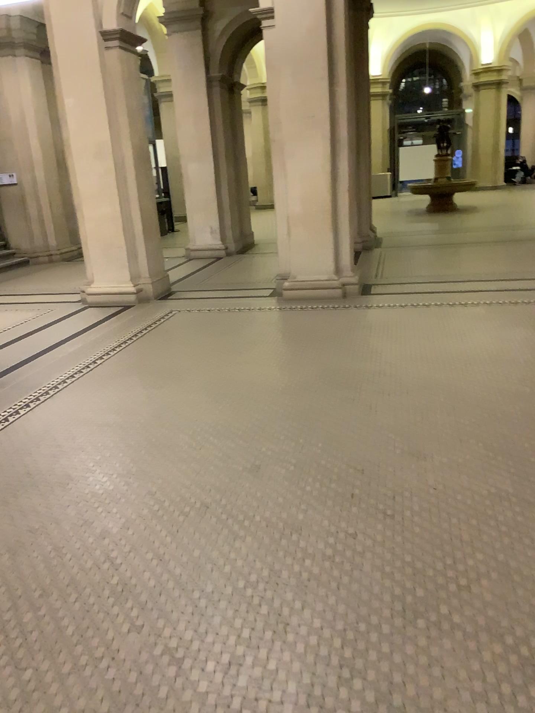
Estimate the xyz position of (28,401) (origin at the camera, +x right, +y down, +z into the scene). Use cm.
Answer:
(-176, 39, 437)

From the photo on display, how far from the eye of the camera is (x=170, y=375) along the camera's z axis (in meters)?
4.66

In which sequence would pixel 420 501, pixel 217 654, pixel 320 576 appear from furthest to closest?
pixel 420 501, pixel 320 576, pixel 217 654

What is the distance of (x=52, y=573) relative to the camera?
2.41 meters

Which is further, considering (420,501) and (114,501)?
(114,501)

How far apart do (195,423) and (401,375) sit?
1.57 m

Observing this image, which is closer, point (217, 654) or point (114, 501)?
point (217, 654)

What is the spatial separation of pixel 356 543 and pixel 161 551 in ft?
2.69

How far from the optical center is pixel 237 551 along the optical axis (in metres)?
2.46

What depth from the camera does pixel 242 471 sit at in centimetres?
312

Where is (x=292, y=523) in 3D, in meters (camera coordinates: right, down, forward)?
(0.12, 0.78, 2.63)

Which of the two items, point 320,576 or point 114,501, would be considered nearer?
point 320,576

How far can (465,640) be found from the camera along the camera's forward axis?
193 centimetres

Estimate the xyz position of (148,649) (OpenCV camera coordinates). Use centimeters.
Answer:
(-40, 101, 198)

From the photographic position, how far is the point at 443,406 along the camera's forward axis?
147 inches

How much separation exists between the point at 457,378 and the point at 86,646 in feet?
9.91

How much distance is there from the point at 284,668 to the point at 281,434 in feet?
5.66

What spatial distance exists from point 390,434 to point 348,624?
4.98ft

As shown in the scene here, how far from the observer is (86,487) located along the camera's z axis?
3.07 metres

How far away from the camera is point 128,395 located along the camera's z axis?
4.32m

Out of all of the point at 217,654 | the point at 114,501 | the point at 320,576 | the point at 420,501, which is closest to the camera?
the point at 217,654

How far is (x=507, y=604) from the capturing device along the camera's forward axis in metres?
2.07

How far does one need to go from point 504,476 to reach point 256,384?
195 centimetres
